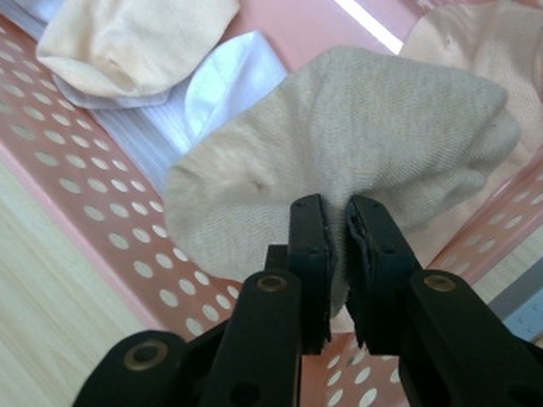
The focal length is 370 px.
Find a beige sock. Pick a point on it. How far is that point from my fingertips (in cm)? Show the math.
Where the fingertips would meet: pixel (330, 224), depth ≈ 11.2 cm
Beige sock: pixel (123, 46), depth ≈ 19.1 cm
Ahead = object depth - fingertip depth = 19.1 - 11.2 = 7.9 cm
Right of the fingertips ≈ -10.2 cm
Down from the fingertips ≈ -8.8 cm
Distance = √(ahead² + right² + down²) = √(7.9² + (-10.2)² + (-8.8)²) = 15.6 cm
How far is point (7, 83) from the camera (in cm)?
16.6
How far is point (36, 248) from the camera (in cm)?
22.4
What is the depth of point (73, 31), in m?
0.188
